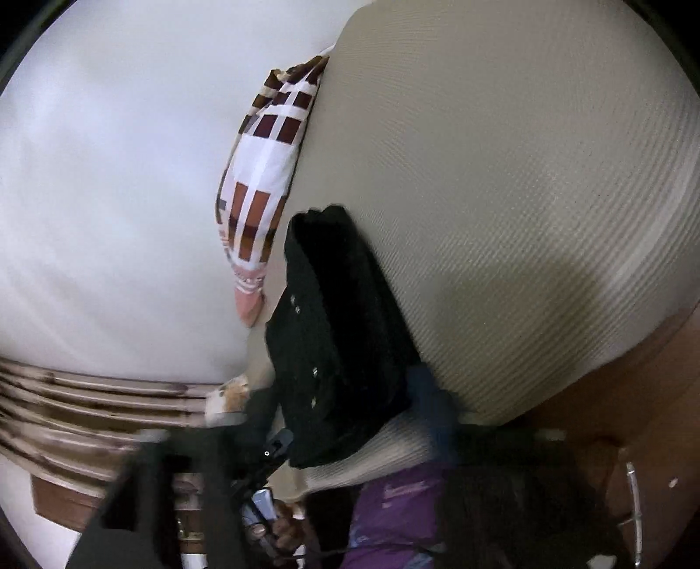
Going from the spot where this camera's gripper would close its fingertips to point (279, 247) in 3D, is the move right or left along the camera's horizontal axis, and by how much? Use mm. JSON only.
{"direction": "left", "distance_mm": 144}

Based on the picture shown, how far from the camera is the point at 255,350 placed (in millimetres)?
806

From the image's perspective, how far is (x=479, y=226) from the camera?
13.0cm

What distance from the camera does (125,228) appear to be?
595 mm

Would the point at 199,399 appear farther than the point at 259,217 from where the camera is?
Yes

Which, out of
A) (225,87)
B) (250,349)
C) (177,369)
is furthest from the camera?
(177,369)

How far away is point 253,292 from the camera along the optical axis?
659mm

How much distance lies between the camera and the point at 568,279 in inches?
3.32

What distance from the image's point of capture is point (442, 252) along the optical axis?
6.03 inches

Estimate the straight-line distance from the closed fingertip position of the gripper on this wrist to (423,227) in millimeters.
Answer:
102

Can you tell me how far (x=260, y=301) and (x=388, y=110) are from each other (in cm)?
59.8

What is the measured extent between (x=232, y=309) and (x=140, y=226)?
49.3 cm

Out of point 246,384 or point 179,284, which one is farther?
point 246,384

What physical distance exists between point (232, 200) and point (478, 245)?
1.870 ft

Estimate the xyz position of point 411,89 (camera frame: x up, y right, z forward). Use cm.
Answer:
(18.0, 5.4, 17.8)

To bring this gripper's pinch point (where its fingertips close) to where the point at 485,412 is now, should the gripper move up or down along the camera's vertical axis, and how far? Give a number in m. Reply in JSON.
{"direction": "down", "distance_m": 0.023}

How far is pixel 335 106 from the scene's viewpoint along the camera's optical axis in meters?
0.332

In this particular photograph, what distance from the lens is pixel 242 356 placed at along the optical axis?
3.975 feet

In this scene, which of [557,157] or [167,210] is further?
[167,210]

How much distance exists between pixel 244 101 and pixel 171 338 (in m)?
0.969

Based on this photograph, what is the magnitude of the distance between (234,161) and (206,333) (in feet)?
2.532

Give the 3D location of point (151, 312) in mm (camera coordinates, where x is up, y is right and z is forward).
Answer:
(-66, -786, 845)

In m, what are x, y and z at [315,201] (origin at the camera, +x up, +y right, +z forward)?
(0.134, -0.050, 0.365)

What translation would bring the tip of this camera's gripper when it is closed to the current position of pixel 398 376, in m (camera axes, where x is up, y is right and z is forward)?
(-0.010, 0.027, 0.017)

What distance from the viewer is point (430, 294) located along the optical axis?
0.529ft

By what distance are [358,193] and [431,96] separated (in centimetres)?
12.0

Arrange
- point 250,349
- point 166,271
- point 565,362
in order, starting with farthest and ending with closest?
1. point 250,349
2. point 166,271
3. point 565,362
